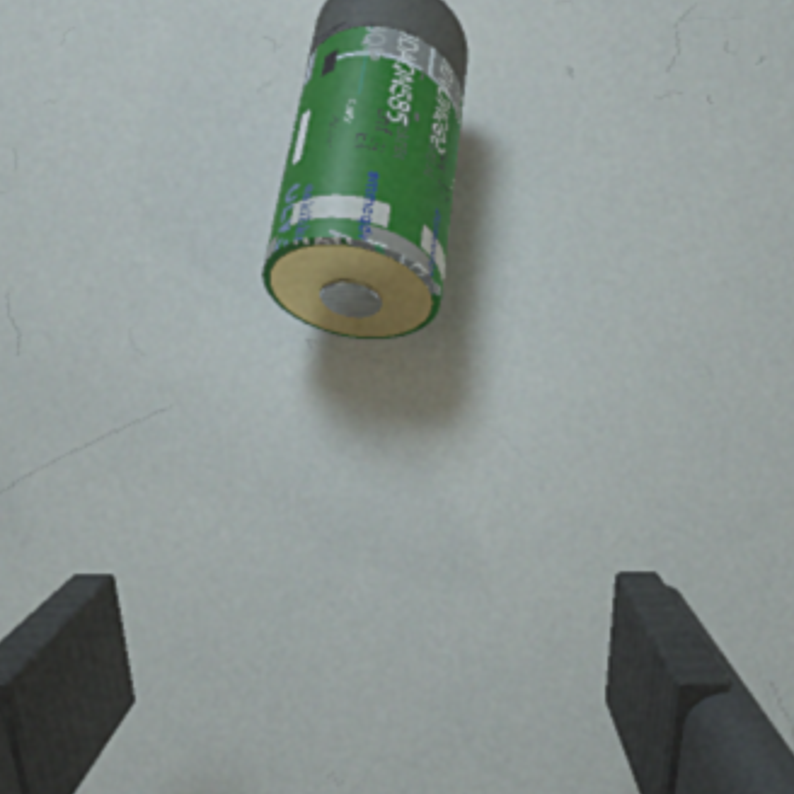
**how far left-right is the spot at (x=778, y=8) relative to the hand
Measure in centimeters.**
That's 9 cm right.

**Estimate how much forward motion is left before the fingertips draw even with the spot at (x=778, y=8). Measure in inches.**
Around 4 in to go.

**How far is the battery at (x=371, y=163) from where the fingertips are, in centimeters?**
Roughly 8 cm.

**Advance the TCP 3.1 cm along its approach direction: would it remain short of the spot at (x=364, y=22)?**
yes

